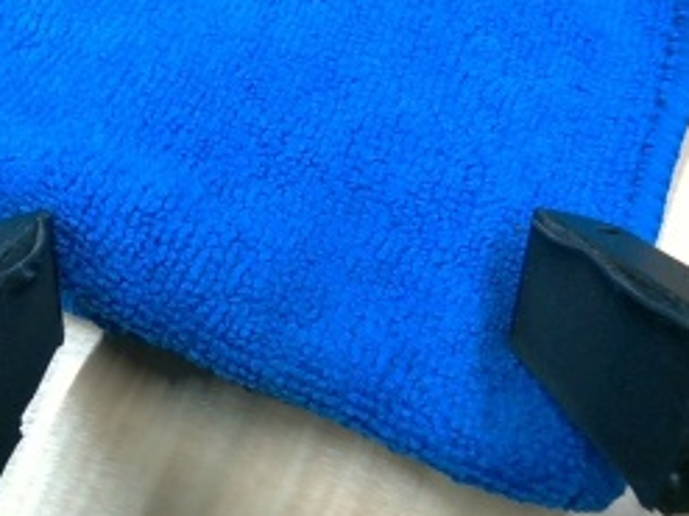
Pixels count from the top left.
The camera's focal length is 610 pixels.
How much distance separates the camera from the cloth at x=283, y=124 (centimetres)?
10.5

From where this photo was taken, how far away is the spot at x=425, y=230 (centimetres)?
10.2

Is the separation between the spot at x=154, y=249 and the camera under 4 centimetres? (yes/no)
no

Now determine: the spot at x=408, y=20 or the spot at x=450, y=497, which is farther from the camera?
spot at x=408, y=20

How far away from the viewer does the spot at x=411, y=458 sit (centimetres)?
9.6

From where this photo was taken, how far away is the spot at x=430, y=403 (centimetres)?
9.0

